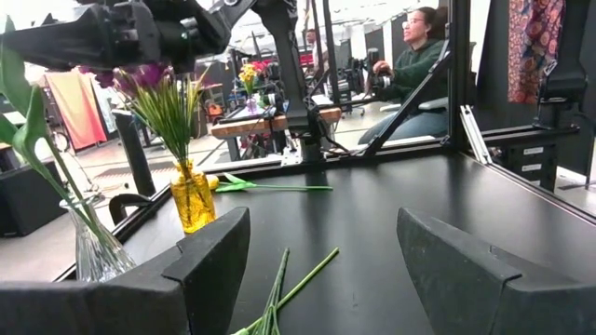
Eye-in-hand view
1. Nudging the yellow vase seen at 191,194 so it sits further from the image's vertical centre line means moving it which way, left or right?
Left.
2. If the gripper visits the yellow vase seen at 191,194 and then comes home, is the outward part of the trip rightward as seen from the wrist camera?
No.
